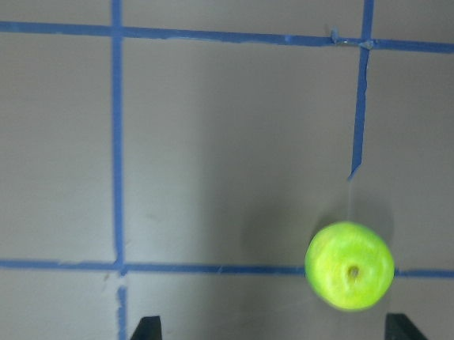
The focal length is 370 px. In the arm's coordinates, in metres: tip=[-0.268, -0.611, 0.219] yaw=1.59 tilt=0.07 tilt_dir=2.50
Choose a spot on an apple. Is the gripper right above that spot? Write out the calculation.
Apple: pixel (349, 268)
Where the gripper would land: (247, 234)
Error right in the image ≈ 0.088 m
Error up in the image ≈ -0.022 m
Image right, in the arm's axes = (cos(yaw), sin(yaw)) = (cos(1.59), sin(1.59)) = (-0.019, 1.000)
Image up, in the arm's axes = (-sin(yaw), cos(yaw)) = (-1.000, -0.019)
Move = error right × image right + error up × image up = 0.088 × (-0.019, 1.000) + (-0.022) × (-1.000, -0.019) = (0.020, 0.088) m
Target = tip + move = (-0.268, -0.611) + (0.020, 0.088) = (-0.248, -0.523) m
Distance to move = √(0.020² + 0.088²) = 0.090 m
Lined up (within 0.02 m)? 0.090 ≥ 0.02, so no
